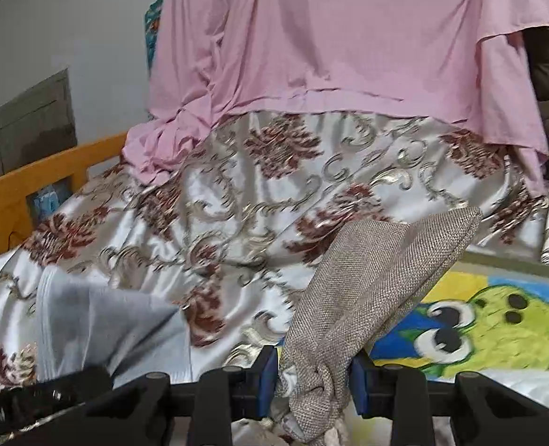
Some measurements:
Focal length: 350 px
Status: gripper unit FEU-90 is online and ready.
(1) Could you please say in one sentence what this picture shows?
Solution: A black gripper is holding up a bunched greyish-brown cloth in front of a shiny patterned fabric with pink material draped above it.
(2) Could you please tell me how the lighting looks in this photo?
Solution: Fairly bright and even
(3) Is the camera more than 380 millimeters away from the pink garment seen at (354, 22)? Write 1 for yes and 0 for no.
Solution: 1
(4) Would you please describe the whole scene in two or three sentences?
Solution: Black gripper fingers along the bottom of the view hold a gathered greyish-brown cloth, with a pale grey cloth standing up at the left. Behind them is a shiny, light-coloured fabric with dark reddish floral and scroll patterns, with pink fabric draped over the top. A colourful blue, yellow and green cartoon-like print is visible at the right, and a plain grey wall is at the upper left.
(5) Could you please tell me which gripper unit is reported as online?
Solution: FEU-90
